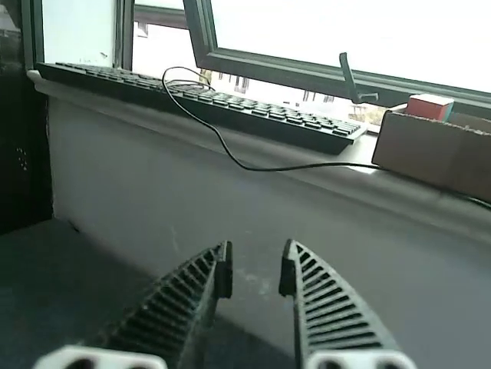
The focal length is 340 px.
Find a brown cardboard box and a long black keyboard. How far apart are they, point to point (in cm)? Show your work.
Brown cardboard box: at (437, 147), depth ≈ 27.3 cm
Long black keyboard: at (200, 101), depth ≈ 37.3 cm
Difference across the image ≈ 21.1 cm
Depth difference = 37.3 - 27.3 = 10.0 cm
Straight-line distance = √(difference across the image² + depth difference²) = √(21.1² + 10.0²) = 23.3 cm
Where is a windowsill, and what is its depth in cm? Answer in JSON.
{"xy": [399, 196], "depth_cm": 29.3}
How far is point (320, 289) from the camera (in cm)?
9.9
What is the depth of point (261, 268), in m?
0.433
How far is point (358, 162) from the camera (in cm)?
31.2
